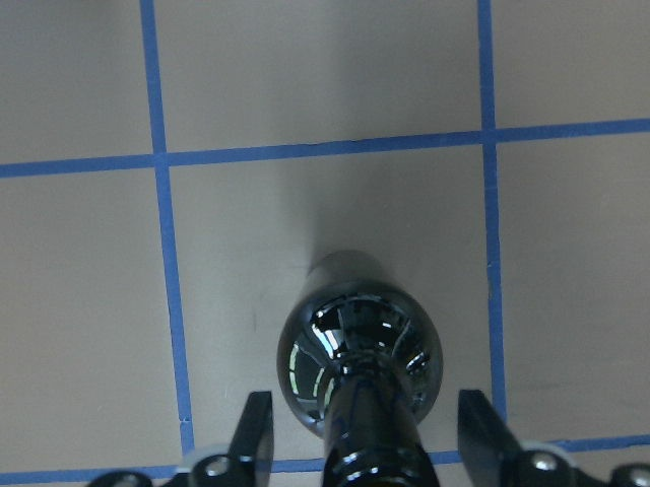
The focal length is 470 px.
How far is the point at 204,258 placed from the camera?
352 mm

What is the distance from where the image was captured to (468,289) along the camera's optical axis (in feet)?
1.16

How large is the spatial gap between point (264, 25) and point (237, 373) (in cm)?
25.9

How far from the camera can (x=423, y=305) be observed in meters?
0.35

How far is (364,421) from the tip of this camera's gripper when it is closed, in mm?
34

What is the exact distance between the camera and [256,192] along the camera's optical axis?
34.8 centimetres

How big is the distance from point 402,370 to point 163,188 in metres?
0.24

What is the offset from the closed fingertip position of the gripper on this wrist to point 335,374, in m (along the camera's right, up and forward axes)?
(-0.010, 0.011, 0.010)

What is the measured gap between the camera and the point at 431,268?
0.35m

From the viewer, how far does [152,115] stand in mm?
344

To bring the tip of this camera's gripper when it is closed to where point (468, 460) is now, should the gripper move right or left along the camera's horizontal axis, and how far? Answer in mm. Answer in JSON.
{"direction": "right", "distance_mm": 30}

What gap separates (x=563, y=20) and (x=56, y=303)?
0.43m

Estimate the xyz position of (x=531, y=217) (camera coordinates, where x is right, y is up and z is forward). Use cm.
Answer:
(15.0, 1.9, 34.8)

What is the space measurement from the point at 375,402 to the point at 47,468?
353mm

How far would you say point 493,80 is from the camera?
340mm

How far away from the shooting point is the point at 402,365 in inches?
7.15

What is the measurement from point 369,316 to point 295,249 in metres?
0.17

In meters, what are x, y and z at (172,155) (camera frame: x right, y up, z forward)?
(-0.116, 0.064, 0.346)

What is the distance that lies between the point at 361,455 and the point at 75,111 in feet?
1.10

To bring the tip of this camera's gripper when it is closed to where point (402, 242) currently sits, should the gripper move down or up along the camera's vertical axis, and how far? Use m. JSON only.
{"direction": "up", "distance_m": 0.058}

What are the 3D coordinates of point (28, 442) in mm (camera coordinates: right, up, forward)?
(-235, -157, 366)

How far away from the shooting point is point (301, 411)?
189 millimetres
